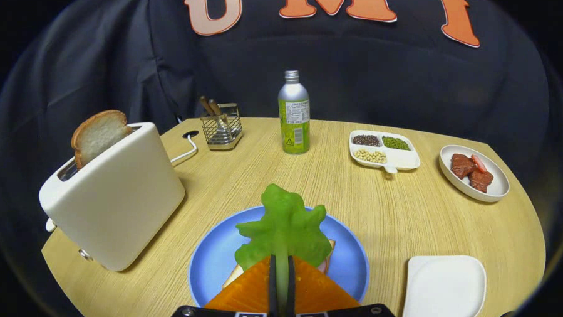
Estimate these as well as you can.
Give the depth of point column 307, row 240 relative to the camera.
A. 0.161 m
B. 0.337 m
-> A. 0.161 m
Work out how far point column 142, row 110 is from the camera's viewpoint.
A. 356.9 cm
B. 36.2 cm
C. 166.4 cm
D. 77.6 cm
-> D. 77.6 cm
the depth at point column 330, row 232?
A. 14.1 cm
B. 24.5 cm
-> B. 24.5 cm
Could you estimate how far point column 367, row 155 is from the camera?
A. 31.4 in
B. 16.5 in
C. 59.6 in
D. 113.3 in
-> B. 16.5 in
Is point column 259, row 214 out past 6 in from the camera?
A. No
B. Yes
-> B. Yes
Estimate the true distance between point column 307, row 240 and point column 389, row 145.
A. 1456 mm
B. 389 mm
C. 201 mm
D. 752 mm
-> B. 389 mm
